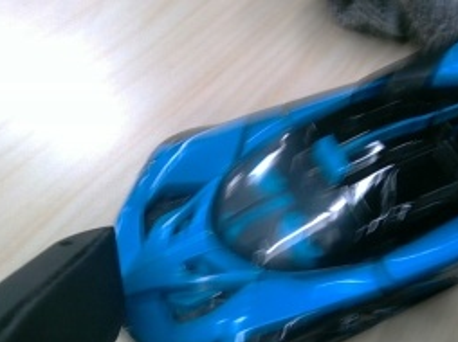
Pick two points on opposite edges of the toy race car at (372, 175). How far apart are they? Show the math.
Physical span ~ 6.3 cm
Edge pixels: (331, 92), (432, 293)
Span in pixels = sqrt((432 - 331)**2 + (293 - 92)**2) = 225 px
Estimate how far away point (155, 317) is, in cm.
8.7
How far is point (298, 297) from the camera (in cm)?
8.6
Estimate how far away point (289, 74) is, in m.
0.161
